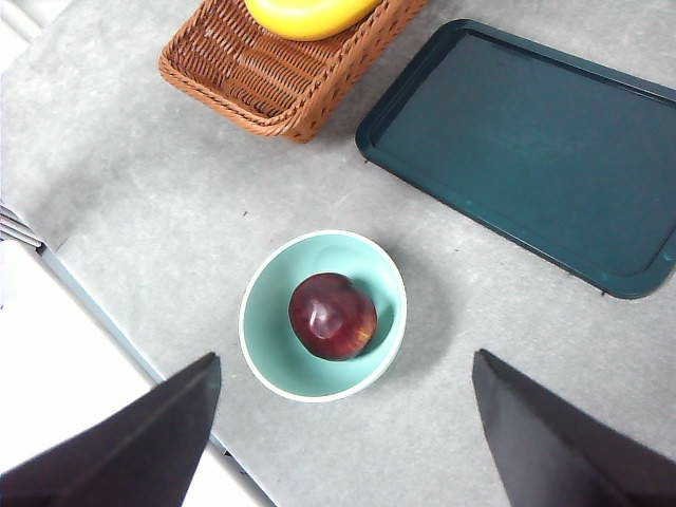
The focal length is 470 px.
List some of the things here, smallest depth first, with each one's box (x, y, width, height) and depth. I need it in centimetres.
1. dark red apple: [288, 273, 89, 87]; 32.0 cm
2. mint green bowl: [239, 230, 168, 172]; 34.3 cm
3. dark green tray: [356, 20, 320, 278]; 36.6 cm
4. brown wicker basket: [158, 0, 269, 143]; 48.6 cm

